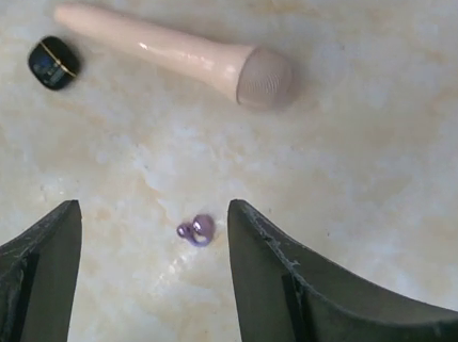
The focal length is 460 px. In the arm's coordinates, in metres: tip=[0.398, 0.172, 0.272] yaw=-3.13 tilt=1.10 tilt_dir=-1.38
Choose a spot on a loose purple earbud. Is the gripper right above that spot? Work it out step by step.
Loose purple earbud: pixel (196, 229)
Going straight down, the gripper lands at: (257, 230)
Gap right in the picture ~ -0.051 m
Gap up in the picture ~ 0.001 m
Picture right, in the arm's axes = (cos(yaw), sin(yaw)) = (cos(-3.13), sin(-3.13)) = (-1.000, -0.012)
Picture up, in the arm's axes = (-sin(yaw), cos(yaw)) = (0.012, -1.000)
Move = gap right * picture right + gap up * picture up = -0.051 * (-1.000, -0.012) + 0.001 * (0.012, -1.000) = (0.051, 0.000) m
Target = tip + move = (0.398, 0.172) + (0.051, 0.000) = (0.449, 0.172) m
Length of the move = sqrt(0.051**2 + 0.000**2) = 0.051 m
Lined up (within 0.02 m)? 0.051 >= 0.02, so no
